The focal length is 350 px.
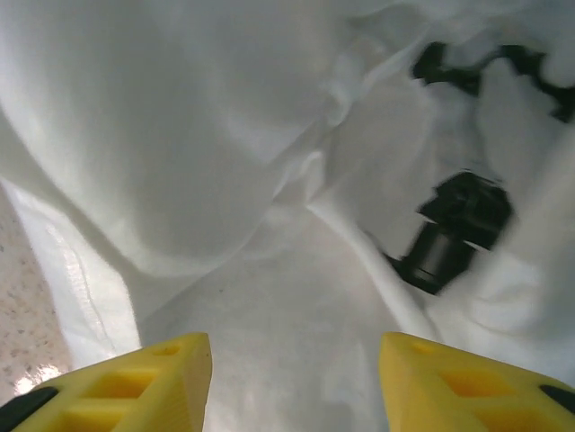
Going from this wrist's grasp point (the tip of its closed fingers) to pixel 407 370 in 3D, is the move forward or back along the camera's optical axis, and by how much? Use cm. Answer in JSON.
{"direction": "back", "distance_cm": 2.1}

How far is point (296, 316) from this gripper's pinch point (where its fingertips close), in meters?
0.111

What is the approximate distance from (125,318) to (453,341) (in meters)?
0.186

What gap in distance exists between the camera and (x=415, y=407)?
0.225 ft

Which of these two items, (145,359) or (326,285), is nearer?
(145,359)

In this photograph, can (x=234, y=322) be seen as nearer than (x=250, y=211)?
Yes

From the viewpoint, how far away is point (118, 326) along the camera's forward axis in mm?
196

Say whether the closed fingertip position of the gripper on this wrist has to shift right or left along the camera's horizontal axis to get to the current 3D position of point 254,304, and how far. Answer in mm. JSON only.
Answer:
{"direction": "left", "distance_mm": 21}

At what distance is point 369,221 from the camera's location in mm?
229

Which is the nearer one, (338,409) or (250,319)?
(338,409)

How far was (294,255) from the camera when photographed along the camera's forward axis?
221 millimetres

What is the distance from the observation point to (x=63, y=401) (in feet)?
0.197

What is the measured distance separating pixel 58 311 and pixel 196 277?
80 mm

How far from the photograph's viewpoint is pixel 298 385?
18.5 centimetres

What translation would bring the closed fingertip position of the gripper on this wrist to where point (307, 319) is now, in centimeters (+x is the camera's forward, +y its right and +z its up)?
(10.8, 0.9, -2.3)

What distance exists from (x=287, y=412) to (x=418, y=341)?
0.122 m

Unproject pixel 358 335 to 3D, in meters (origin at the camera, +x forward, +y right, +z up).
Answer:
(0.198, 0.039, -0.065)

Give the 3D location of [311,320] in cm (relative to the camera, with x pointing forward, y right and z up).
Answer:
(20.1, 1.3, -5.8)

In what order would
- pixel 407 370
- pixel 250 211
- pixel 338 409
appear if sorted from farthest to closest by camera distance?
pixel 250 211, pixel 338 409, pixel 407 370

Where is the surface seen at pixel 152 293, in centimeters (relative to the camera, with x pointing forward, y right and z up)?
(20.5, -8.0, -4.3)

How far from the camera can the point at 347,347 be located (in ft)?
0.637

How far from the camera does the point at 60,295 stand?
0.671ft

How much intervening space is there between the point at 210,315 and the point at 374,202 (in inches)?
5.00

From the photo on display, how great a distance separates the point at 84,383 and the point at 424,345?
7.2 centimetres

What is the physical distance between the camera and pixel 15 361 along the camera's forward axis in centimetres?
18.8

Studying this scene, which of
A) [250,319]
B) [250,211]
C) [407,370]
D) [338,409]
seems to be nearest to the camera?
[407,370]

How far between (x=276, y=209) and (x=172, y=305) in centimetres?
8.8
